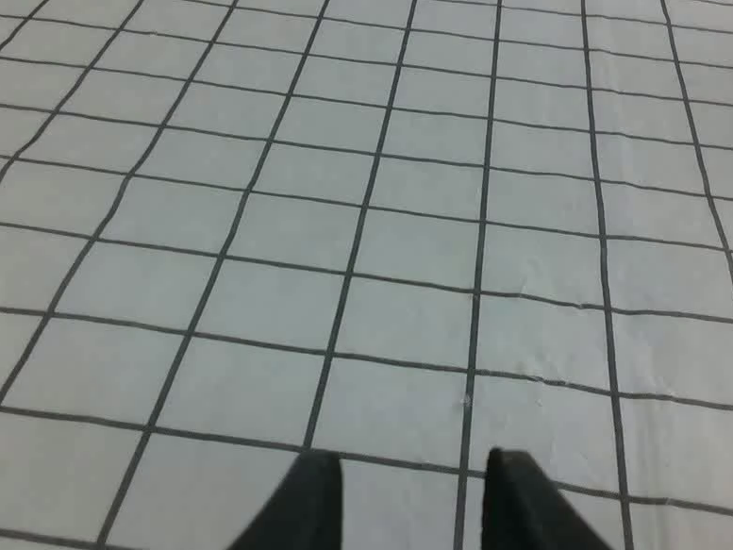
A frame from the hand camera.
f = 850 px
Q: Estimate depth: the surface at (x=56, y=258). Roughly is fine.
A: Depth: 13 in.
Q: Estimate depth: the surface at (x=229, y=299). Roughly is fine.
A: Depth: 12 in.
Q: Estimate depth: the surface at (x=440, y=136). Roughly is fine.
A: Depth: 15 in.
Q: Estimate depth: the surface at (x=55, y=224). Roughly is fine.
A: Depth: 13 in.
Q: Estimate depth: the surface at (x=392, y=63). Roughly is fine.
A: Depth: 17 in.
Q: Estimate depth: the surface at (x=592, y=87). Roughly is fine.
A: Depth: 17 in.
